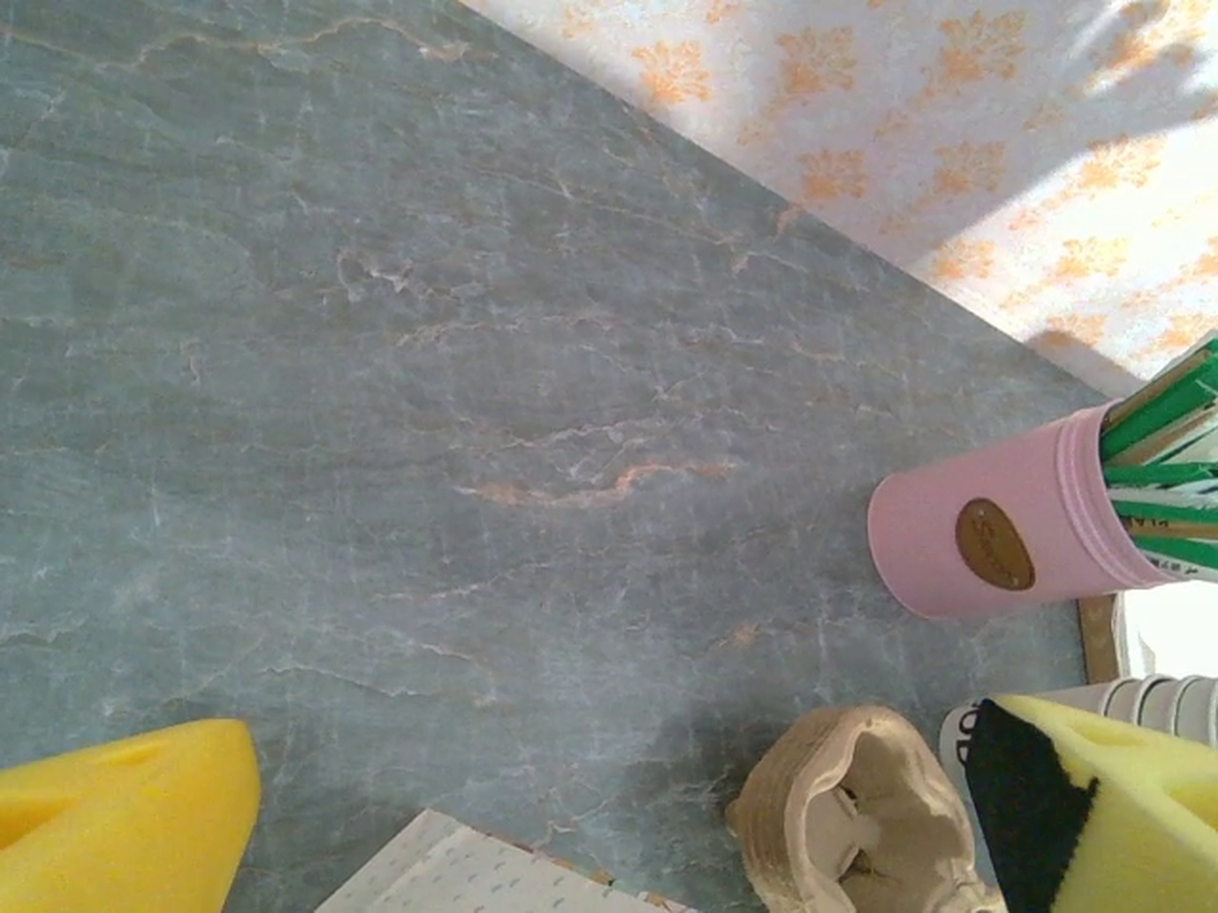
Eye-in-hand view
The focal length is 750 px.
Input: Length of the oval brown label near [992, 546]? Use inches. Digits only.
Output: 2.2
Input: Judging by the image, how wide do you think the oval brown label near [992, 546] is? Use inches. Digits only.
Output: 1.4
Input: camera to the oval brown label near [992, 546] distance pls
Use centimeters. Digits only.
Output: 43.0
